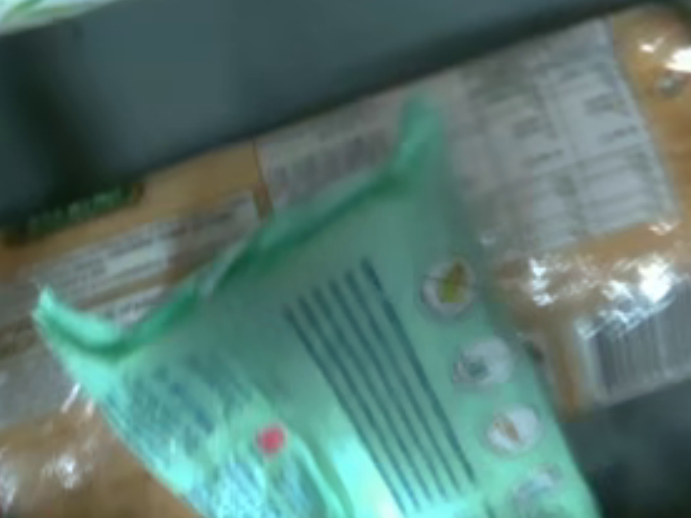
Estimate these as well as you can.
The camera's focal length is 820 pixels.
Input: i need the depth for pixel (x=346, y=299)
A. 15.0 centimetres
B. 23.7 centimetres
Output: A
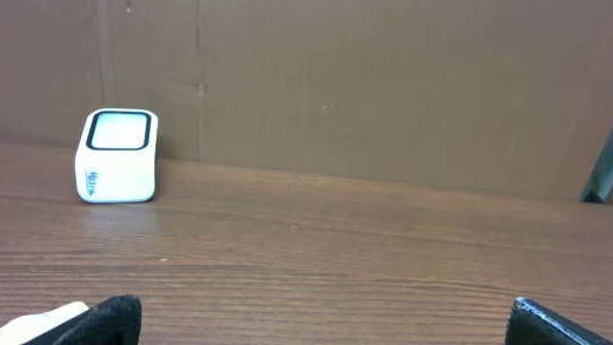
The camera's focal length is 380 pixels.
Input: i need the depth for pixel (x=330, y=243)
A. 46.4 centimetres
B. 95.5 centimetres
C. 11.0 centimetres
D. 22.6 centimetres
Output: A
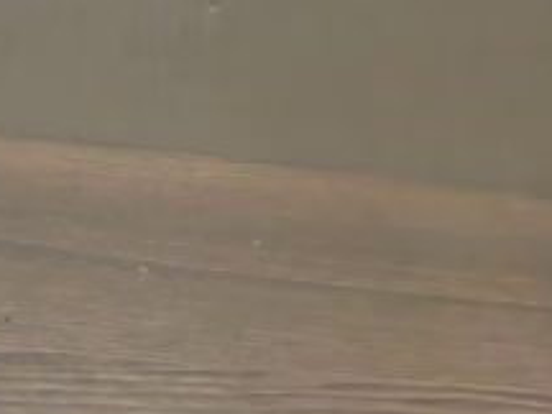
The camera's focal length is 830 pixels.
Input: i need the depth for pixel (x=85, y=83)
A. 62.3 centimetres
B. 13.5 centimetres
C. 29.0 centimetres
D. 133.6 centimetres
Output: A
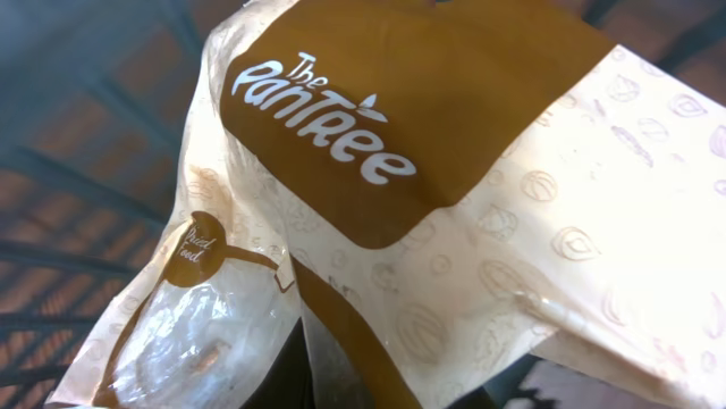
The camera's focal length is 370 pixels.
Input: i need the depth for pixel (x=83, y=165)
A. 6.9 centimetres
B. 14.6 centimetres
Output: B
